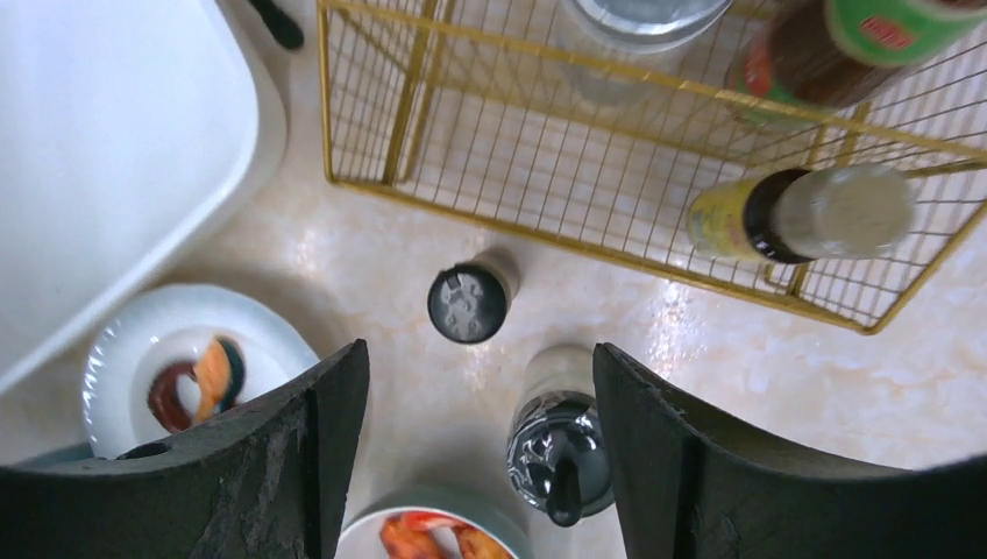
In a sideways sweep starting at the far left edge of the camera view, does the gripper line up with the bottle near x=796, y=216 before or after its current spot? After.
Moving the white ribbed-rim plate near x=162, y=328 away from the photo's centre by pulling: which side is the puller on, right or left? Left.
